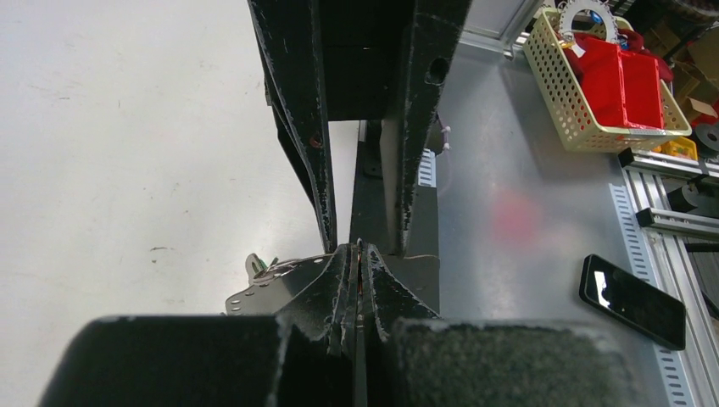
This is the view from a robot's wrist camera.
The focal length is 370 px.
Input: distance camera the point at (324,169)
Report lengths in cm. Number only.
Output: 14.2
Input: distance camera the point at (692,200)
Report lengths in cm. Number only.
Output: 68.8
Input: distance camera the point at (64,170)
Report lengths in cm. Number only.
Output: 45.3
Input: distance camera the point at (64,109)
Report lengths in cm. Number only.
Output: 48.5
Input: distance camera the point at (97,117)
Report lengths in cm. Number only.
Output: 49.2
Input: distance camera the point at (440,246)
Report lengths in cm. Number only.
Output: 53.0
